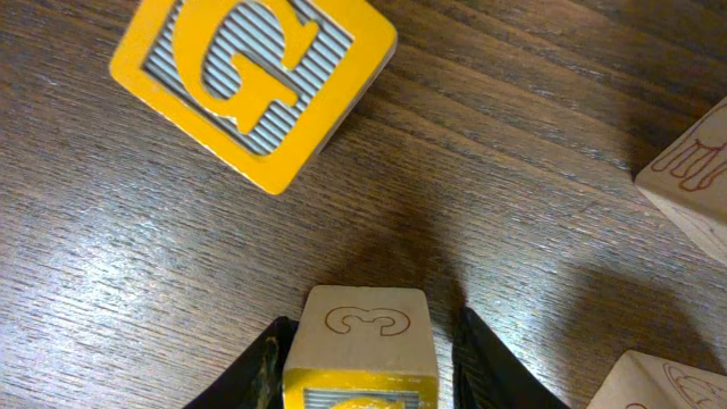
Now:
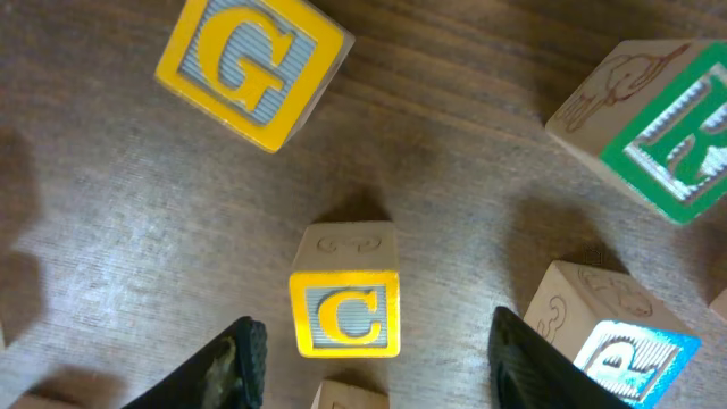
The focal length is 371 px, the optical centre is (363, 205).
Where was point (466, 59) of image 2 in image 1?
[539, 85]
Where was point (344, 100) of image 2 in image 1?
[373, 127]
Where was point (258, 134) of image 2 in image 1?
[253, 169]
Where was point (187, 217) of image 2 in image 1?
[157, 262]
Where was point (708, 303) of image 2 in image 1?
out of view
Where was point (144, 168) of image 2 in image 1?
[106, 197]
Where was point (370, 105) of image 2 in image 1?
[407, 135]
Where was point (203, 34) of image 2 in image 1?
[182, 16]
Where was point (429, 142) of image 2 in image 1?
[480, 189]
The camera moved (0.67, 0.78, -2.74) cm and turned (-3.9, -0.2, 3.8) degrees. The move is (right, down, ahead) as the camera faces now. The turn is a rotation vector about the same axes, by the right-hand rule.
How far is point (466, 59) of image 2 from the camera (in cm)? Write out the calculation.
In image 1: (539, 85)
Lens distortion: small
Corrected for the turn = (539, 85) rotated by (3.9, 0.2, -3.8) degrees = (536, 44)
Parallax in x = 536 - 466 = 70 px
Pixels from centre = 536 - 363 = 173 px
Depth = (focal length * move right - pixels from centre * move ahead) / parallax = (371 * 0.67 - 173 * (-2.74)) / 70 = (248.57 - (-474.02)) / 70 = 722.59 / 70 = 10.3 cm
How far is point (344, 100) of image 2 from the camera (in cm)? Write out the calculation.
In image 1: (373, 127)
Lens distortion: small
Corrected for the turn = (373, 127) rotated by (3.9, 0.2, -3.8) degrees = (368, 100)
Parallax in x = 368 - 344 = 24 px
Pixels from centre = 368 - 363 = 5 px
Depth = (focal length * move right - pixels from centre * move ahead) / parallax = (371 * 0.67 - 5 * (-2.74)) / 24 = (248.57 - (-13.7)) / 24 = 262.27 / 24 = 10.9 cm
